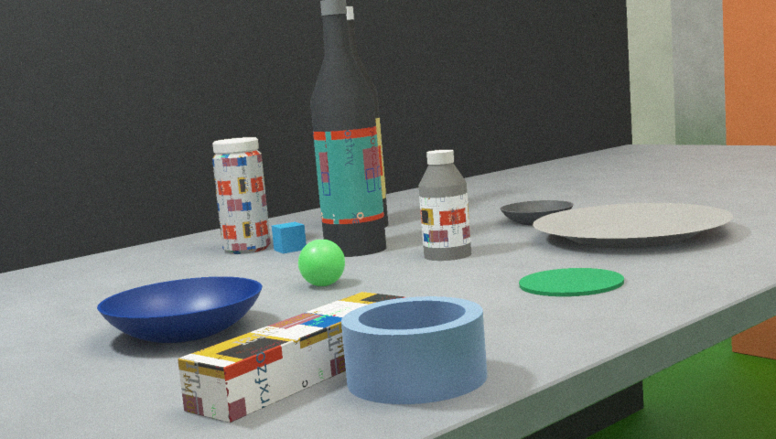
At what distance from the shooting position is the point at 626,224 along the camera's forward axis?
1.188 metres

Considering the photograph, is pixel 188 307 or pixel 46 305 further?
pixel 46 305

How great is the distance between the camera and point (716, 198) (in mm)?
1347

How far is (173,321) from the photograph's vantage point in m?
0.803

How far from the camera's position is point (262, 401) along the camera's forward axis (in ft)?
2.164

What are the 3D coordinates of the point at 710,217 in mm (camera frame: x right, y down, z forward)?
(377, -3, 1133)

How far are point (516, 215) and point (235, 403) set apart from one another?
669 mm

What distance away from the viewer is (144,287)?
922 mm

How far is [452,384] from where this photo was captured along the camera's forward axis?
2.127 feet

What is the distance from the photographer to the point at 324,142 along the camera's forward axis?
113.9 cm

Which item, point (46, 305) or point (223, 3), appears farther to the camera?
point (223, 3)

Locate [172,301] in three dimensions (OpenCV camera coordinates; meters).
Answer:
(-0.206, 0.078, 0.926)

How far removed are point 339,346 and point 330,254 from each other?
27.8cm

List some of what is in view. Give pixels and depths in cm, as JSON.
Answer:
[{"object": "jar", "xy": [241, 196], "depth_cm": 121.2}, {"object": "coaster", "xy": [571, 282], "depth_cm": 92.3}]

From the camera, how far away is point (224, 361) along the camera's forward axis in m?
0.644

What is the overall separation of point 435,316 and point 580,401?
0.121 metres

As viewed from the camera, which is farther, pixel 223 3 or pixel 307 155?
pixel 307 155

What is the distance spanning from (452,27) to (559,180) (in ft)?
1.124
